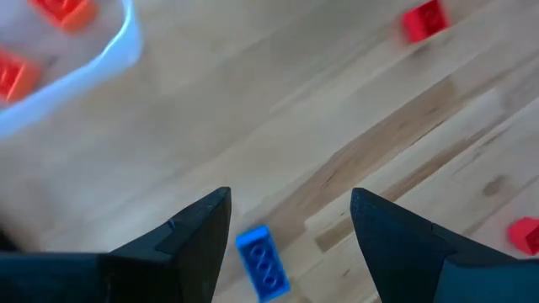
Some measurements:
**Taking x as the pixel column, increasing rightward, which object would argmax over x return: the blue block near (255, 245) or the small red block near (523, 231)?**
The small red block.

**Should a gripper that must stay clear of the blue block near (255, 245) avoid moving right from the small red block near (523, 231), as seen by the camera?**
No.

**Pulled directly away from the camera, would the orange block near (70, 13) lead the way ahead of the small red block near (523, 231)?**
No.

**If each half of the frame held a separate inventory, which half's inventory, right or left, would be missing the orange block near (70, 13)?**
Right.

